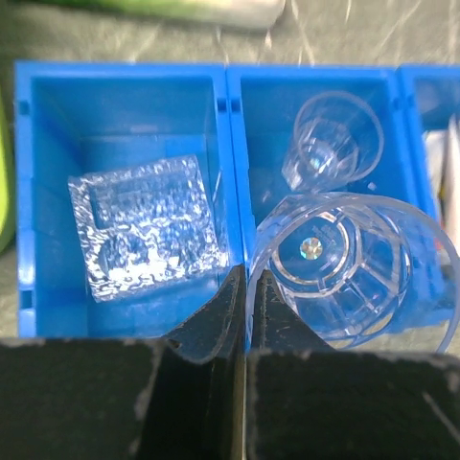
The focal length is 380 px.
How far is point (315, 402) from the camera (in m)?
0.032
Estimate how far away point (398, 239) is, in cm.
17.3
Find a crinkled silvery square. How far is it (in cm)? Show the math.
Pixel: (145, 227)
Edge pixels: (80, 241), (210, 212)
Size in pixels = sqrt((210 - 80)^2 + (241 - 212)^2) = 133 px
Real size ≈ 10.1 cm
Depth = focal length * real size / size in pixels = 380 * 10.1 / 133 = 28.9 cm
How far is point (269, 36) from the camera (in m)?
0.438
